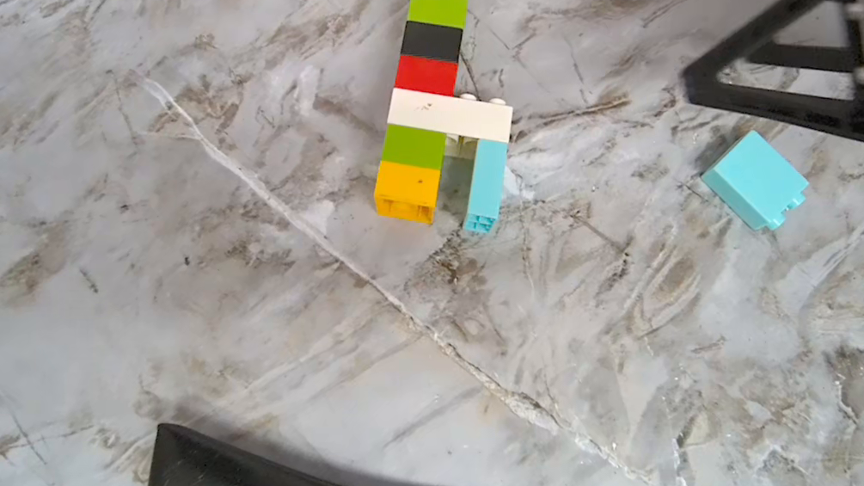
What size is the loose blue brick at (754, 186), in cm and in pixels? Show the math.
True span ≈ 3.8 cm
Edge pixels: (732, 210), (783, 157)
Span in pixels = √((783 - 732)² + (210 - 157)²) = 74 px
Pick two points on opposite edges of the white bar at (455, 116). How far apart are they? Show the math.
True span ≈ 6.5 cm
Edge pixels: (389, 107), (511, 124)
Span in pixels = √((511 - 389)² + (124 - 107)²) = 123 px
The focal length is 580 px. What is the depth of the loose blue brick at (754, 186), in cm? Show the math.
Depth = focal length · true span / span in pixels = 580 · 3.8 / 74 = 29.8 cm
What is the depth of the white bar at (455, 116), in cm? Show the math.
Depth = focal length · true span / span in pixels = 580 · 6.5 / 123 = 30.7 cm
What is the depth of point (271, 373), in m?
0.310
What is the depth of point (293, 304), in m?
0.319
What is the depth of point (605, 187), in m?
0.330
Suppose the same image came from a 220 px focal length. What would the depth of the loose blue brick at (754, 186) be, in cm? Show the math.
Depth = focal length · true span / span in pixels = 220 · 3.8 / 74 = 11.3 cm
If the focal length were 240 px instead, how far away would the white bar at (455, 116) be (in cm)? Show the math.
Depth = focal length · true span / span in pixels = 240 · 6.5 / 123 = 12.7 cm
